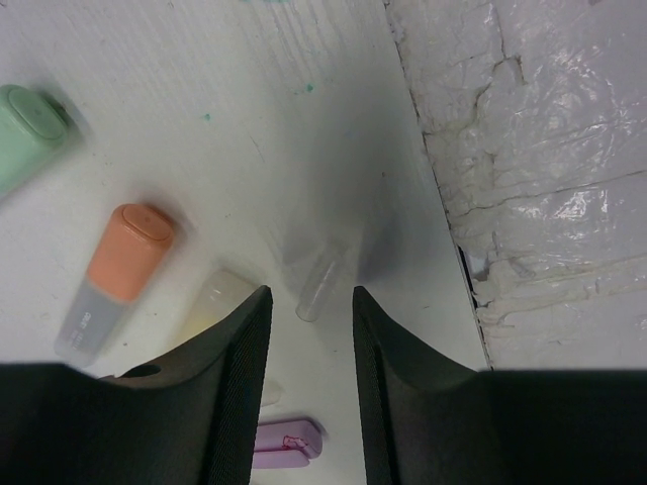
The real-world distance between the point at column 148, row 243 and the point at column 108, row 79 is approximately 0.056 m.
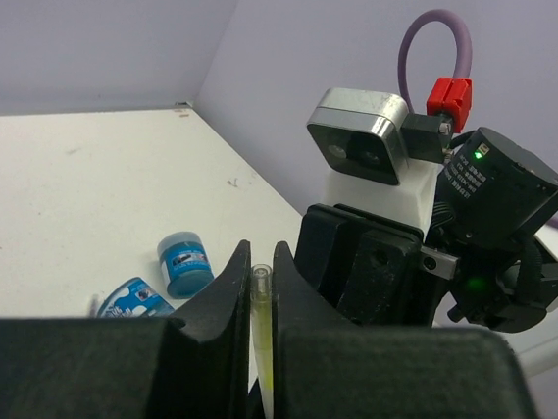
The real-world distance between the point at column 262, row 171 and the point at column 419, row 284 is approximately 0.758 m.
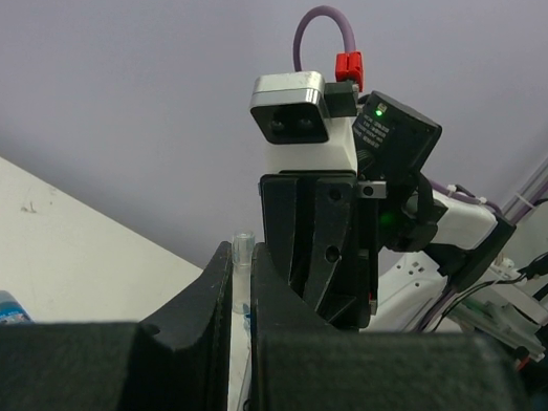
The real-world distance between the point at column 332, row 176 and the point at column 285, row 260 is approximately 0.055 m.
